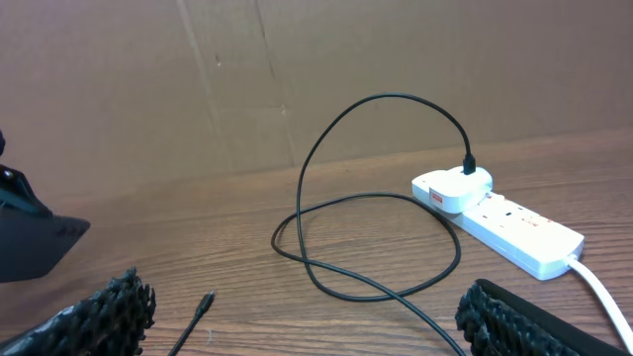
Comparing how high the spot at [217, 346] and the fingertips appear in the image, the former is lower.
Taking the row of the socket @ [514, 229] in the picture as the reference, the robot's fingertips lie below it.
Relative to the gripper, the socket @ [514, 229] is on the right.
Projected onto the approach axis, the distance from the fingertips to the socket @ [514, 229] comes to 207 mm.
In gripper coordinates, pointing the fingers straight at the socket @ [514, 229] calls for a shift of 207 mm to the right and 116 mm down.
